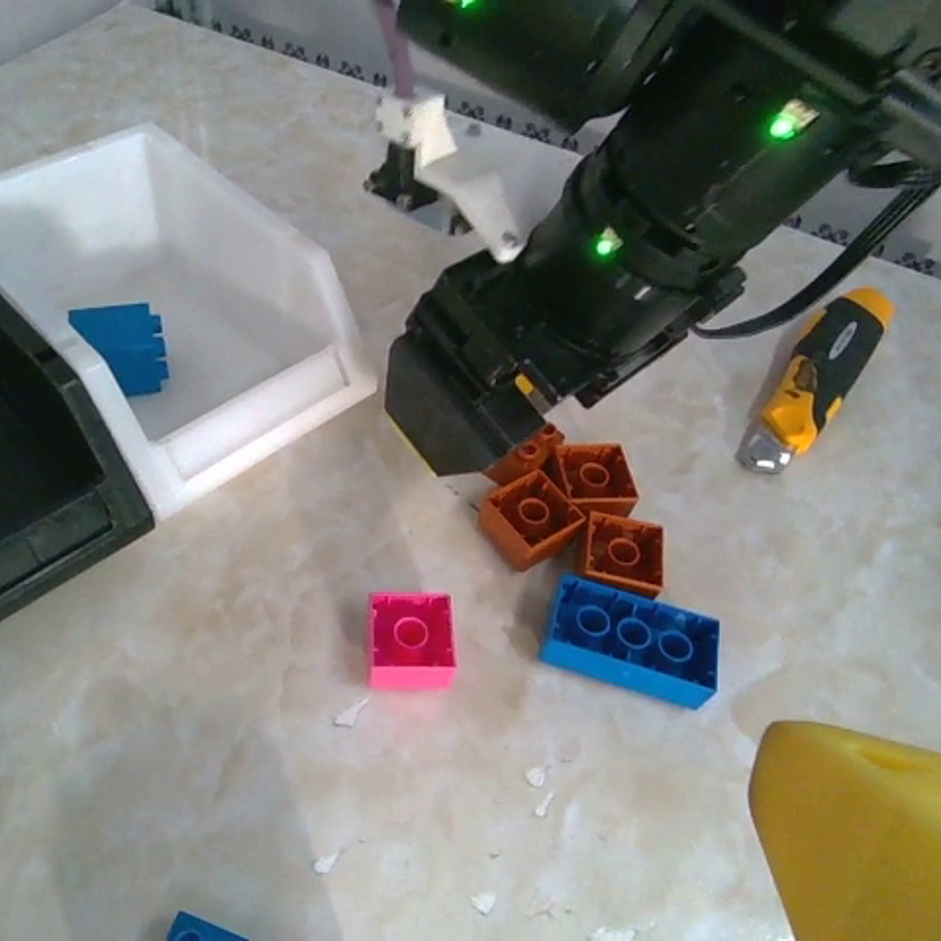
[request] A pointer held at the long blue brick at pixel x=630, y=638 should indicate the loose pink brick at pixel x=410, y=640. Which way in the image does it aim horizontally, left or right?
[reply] left
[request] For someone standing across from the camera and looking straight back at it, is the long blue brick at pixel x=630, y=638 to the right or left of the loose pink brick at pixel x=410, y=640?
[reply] left
